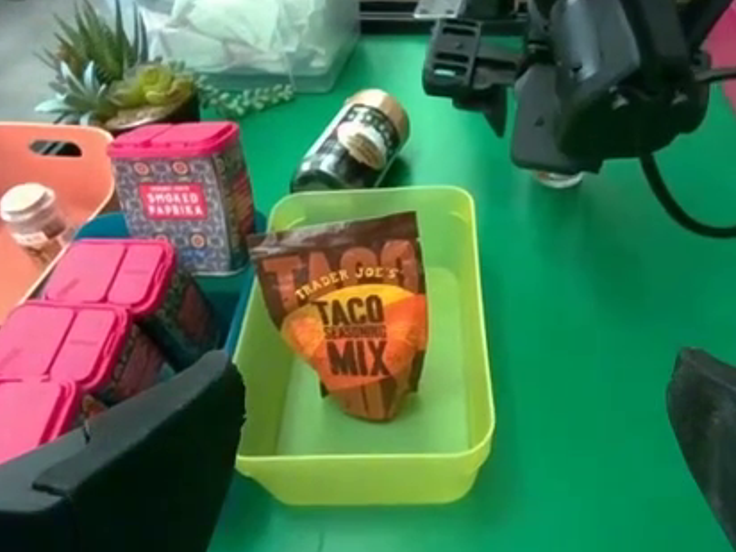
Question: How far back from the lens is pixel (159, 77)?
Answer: 49 centimeters

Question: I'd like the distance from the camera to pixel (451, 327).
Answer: 37 centimeters

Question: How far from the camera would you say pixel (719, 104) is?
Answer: 52 centimeters

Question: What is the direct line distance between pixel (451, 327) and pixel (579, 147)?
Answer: 14 centimeters

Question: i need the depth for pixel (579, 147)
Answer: 28 centimeters

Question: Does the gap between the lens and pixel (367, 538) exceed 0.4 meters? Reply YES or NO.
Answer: NO

